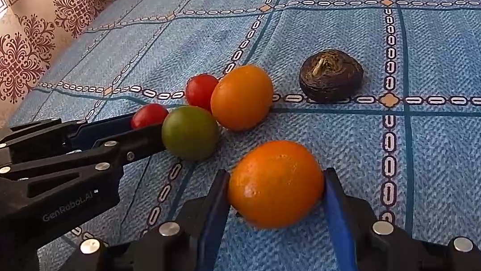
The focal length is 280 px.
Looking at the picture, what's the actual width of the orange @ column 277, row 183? About 0.038 meters
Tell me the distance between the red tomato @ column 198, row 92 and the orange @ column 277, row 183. About 0.104 meters
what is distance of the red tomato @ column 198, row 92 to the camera About 0.183 meters
